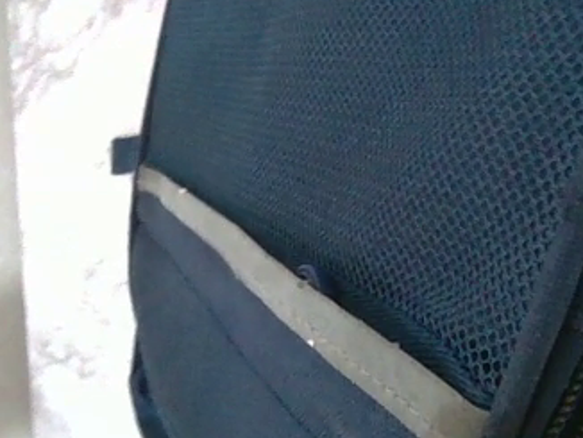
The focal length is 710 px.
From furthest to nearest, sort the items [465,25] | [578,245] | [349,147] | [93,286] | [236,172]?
1. [93,286]
2. [236,172]
3. [349,147]
4. [465,25]
5. [578,245]

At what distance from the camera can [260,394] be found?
144 millimetres

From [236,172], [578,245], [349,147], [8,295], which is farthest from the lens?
[8,295]

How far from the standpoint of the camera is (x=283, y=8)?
6.30 inches

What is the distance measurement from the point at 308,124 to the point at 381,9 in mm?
28

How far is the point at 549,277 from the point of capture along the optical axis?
8.5cm

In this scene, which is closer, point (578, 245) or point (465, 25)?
point (578, 245)

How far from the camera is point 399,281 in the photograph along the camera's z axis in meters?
0.111

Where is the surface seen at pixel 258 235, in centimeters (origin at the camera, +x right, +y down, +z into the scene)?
(-0.7, 0.4, 15.6)

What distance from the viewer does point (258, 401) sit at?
0.472 feet

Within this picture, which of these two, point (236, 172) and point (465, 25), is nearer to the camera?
point (465, 25)

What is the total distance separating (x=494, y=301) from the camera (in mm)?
94

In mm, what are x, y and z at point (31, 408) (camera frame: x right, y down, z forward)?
(-216, 159, 610)

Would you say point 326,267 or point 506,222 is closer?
point 506,222

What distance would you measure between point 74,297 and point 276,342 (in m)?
0.440

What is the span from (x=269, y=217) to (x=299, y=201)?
0.013m

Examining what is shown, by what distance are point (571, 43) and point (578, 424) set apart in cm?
4.9

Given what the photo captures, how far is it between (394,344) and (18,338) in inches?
25.25

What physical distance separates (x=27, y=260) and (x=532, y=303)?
58.6 cm

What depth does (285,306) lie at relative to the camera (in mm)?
136

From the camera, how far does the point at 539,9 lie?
94 mm

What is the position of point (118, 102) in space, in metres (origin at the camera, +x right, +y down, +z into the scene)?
(-0.117, -0.080, 0.497)

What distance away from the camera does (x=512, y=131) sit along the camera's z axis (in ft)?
0.310
